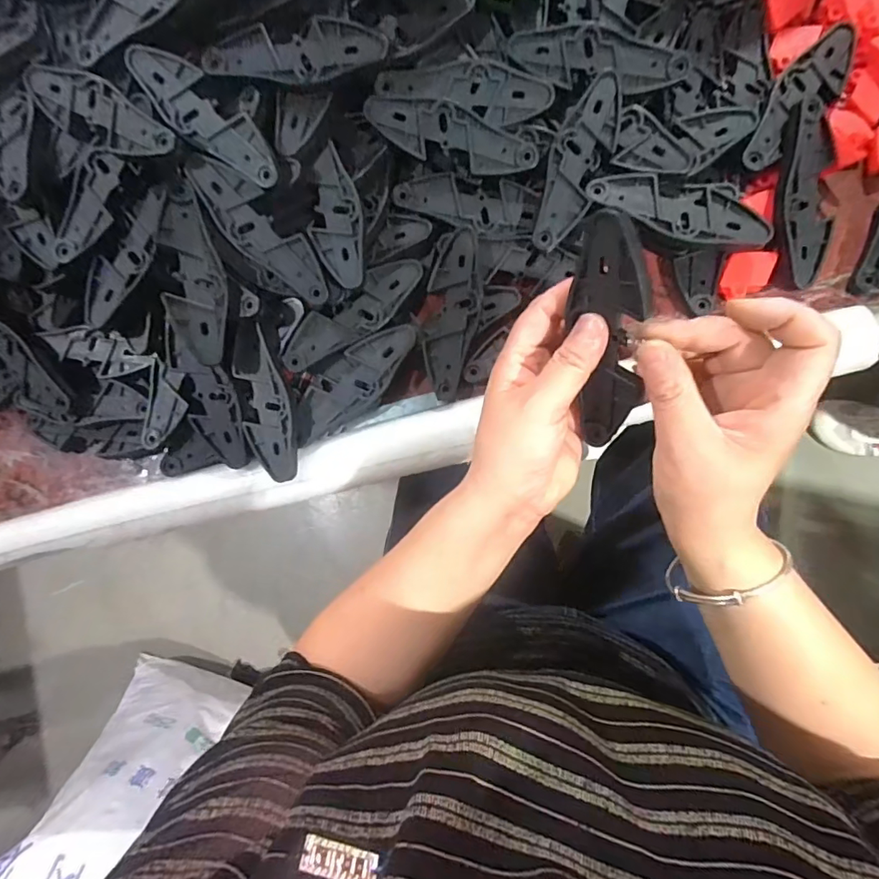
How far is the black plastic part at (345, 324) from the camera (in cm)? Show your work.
Edges: (284, 364), (423, 266)
True size ≈ 12.9 cm
Size in the image = √((423 − 284)² + (364 − 266)²) = 170 px
Focal length ≈ 490 px
Depth = focal length × true size ÷ size in the image = 490 × 12.9 ÷ 170 = 37.2 cm
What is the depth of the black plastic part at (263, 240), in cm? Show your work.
Edges: (195, 154), (321, 305)
True size ≈ 14.0 cm
Size in the image = √((321 − 195)² + (305 − 154)²) = 197 px
Depth = focal length × true size ÷ size in the image = 490 × 14.0 ÷ 197 = 34.8 cm
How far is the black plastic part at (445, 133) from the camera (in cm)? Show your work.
Edges: (363, 110), (539, 159)
True size ≈ 13.3 cm
Size in the image = √((539 − 363)² + (159 − 110)²) = 183 px
Depth = focal length × true size ÷ size in the image = 490 × 13.3 ÷ 183 = 35.6 cm
